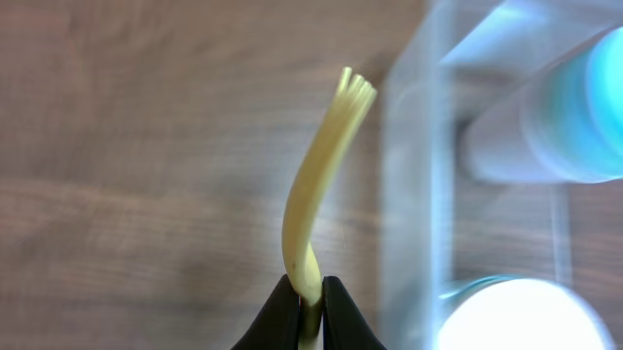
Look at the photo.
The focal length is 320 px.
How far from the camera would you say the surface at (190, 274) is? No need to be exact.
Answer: Depth: 22 cm.
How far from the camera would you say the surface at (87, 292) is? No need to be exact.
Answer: Depth: 21 cm.
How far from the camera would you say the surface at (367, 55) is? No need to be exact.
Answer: Depth: 27 cm.
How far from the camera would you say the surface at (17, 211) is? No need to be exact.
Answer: Depth: 21 cm.
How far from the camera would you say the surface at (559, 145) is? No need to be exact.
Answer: Depth: 17 cm.
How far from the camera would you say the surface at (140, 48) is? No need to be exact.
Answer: Depth: 24 cm.
